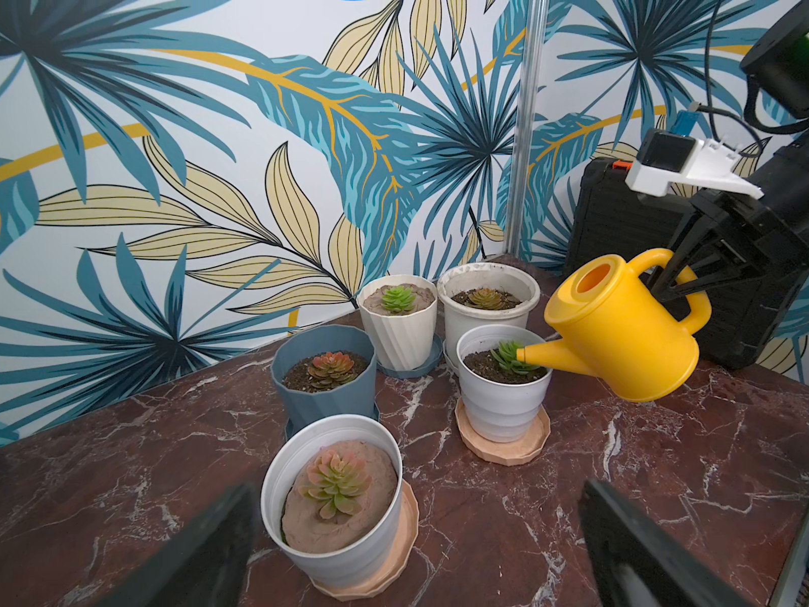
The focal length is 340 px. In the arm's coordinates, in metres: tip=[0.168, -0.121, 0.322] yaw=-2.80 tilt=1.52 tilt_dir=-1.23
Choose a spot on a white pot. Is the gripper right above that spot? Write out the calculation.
White pot: pixel (342, 567)
Spot straight below the gripper: below the picture
Error right in the picture ~ -0.061 m
Error up in the picture ~ 0.085 m
Picture right, in the arm's axes = (cos(yaw), sin(yaw)) = (cos(-2.80), sin(-2.80)) = (-0.942, -0.335)
Picture up, in the arm's axes = (-sin(yaw), cos(yaw)) = (0.335, -0.942)
Move = error right * picture right + error up * picture up = -0.061 * (-0.942, -0.335) + 0.085 * (0.335, -0.942) = (0.086, -0.060) m
Goal = tip + move = (0.168, -0.121) + (0.086, -0.060) = (0.254, -0.181) m
Distance to move = sqrt(0.086**2 + (-0.060)**2) = 0.105 m
Lined up (within 0.02 m)? 0.105 >= 0.02, so no
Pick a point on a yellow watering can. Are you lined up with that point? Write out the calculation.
Yellow watering can: pixel (625, 342)
Spot straight below the gripper: below the picture
Error right in the picture ~ 0.202 m
Error up in the picture ~ 0.209 m
Picture right, in the arm's axes = (cos(yaw), sin(yaw)) = (cos(-2.80), sin(-2.80)) = (-0.942, -0.335)
Picture up, in the arm's axes = (-sin(yaw), cos(yaw)) = (0.335, -0.942)
Move = error right * picture right + error up * picture up = 0.202 * (-0.942, -0.335) + 0.209 * (0.335, -0.942) = (-0.120, -0.265) m
Goal = tip + move = (0.168, -0.121) + (-0.120, -0.265) = (0.048, -0.386) m
Distance to move = sqrt((-0.120)**2 + (-0.265)**2) = 0.291 m
Lined up (within 0.02 m)? 0.291 >= 0.02, so no
